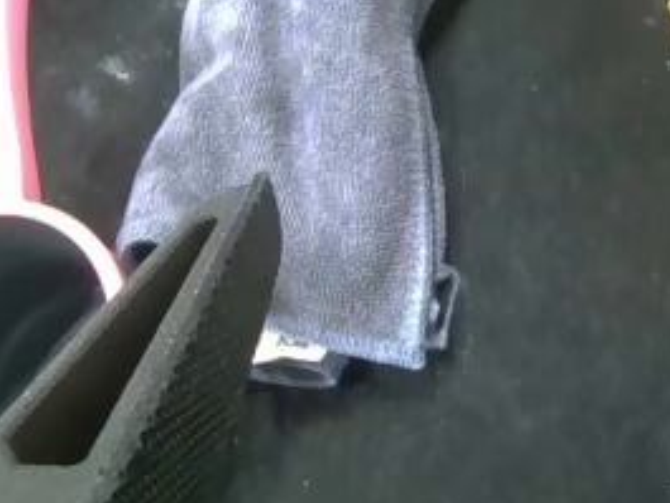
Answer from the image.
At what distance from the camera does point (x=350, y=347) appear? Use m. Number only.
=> 0.234
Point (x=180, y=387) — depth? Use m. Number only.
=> 0.095
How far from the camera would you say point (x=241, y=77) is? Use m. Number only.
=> 0.258
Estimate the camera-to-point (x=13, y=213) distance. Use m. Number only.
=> 0.238
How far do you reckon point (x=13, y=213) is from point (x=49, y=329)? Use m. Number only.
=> 0.057
